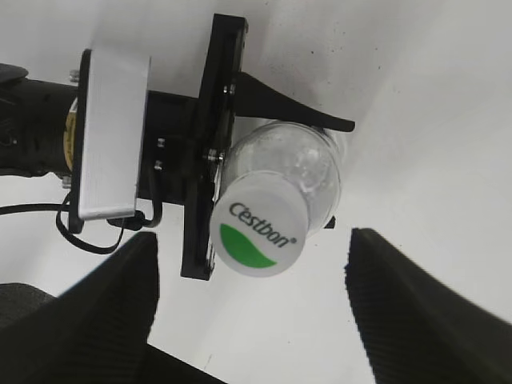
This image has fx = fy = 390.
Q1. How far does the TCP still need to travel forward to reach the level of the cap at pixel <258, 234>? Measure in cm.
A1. 0.6 centimeters

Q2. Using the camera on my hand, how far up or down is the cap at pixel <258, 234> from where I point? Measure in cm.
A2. 0.5 centimeters up

